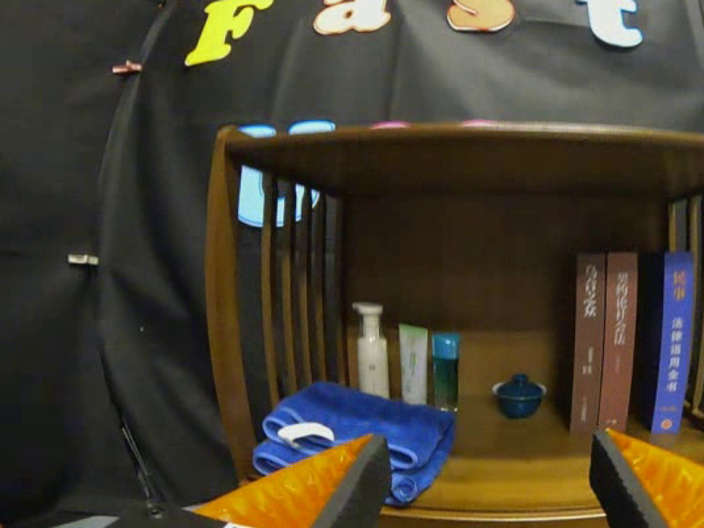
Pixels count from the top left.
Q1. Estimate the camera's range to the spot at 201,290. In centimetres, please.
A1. 114.5 centimetres from the camera.

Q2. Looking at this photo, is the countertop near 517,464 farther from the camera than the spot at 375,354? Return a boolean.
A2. false

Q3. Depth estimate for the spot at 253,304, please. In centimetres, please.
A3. Roughly 107.7 centimetres from the viewpoint.

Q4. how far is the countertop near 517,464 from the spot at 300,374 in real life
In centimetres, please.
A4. I'd say 30.6 centimetres.

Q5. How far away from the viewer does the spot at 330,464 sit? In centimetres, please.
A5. The spot at 330,464 sits about 12.8 centimetres away.

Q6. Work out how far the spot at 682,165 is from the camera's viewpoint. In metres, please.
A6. The spot at 682,165 sits about 0.319 metres away.

